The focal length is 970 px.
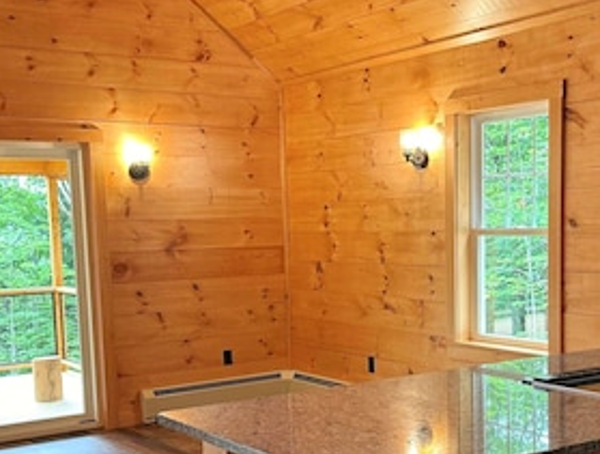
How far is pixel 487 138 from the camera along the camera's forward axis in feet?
18.4

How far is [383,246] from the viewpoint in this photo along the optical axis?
6.25 meters

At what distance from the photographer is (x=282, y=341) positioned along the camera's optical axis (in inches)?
282

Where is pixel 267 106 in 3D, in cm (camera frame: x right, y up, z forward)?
(-22, 85, 708)

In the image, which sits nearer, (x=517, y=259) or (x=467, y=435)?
(x=467, y=435)

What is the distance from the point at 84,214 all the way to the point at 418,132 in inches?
87.1

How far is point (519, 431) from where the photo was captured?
2.20 metres

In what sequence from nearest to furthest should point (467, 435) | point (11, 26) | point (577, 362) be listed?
point (467, 435) < point (577, 362) < point (11, 26)

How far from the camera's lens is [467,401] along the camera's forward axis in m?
2.59

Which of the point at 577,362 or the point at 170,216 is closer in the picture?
the point at 577,362

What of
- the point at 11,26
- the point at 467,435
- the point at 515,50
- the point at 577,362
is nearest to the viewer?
the point at 467,435

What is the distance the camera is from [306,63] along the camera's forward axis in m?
6.67

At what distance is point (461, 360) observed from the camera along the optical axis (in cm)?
565

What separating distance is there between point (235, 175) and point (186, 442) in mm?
1983

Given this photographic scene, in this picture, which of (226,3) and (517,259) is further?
(226,3)

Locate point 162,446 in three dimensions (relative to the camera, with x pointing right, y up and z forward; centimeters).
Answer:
(-83, -133, 586)

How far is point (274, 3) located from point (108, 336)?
2357 mm

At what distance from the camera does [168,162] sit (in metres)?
6.69

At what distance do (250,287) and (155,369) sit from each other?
92 centimetres

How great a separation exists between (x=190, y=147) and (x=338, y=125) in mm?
1025

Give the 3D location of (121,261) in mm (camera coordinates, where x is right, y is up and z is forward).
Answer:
(-1162, -234, 6478)

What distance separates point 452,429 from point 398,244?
3.91 metres

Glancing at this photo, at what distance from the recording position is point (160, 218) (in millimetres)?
6647
